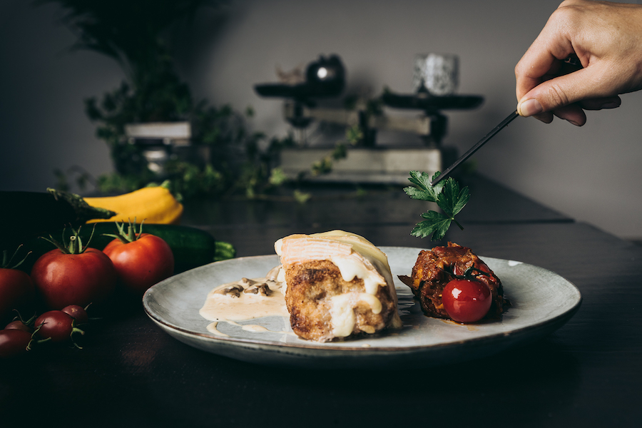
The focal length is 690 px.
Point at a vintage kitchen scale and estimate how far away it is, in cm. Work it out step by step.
Pixel: (368, 150)
Opposite edges: (291, 125), (481, 101)
Span in the image = sqrt((481 - 291)^2 + (125 - 101)^2) = 192 px
True span ≈ 32.3 cm
Depth = focal length * true span / span in the image = 690 * 32.3 / 192 = 116.1 cm
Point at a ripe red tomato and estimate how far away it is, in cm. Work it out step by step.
Pixel: (73, 277)
Opposite edges: (33, 279), (115, 276)
Span in the image = sqrt((115 - 33)^2 + (279 - 276)^2) = 82 px
True span ≈ 5.7 cm
Depth = focal length * true span / span in the image = 690 * 5.7 / 82 = 48.0 cm
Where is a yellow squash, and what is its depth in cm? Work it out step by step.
Pixel: (141, 206)
Opposite edges: (85, 200), (182, 207)
Span in the image = sqrt((182 - 85)^2 + (207 - 200)^2) = 97 px
True span ≈ 9.7 cm
Depth = focal length * true span / span in the image = 690 * 9.7 / 97 = 69.0 cm
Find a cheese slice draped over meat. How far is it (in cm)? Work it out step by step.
Pixel: (347, 265)
Opposite edges: (286, 236), (396, 297)
Span in the image = sqrt((396 - 286)^2 + (297 - 236)^2) = 126 px
True span ≈ 8.1 cm
Depth = focal length * true span / span in the image = 690 * 8.1 / 126 = 44.4 cm
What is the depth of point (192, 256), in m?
0.60
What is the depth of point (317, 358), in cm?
38.0
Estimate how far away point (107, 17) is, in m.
1.20
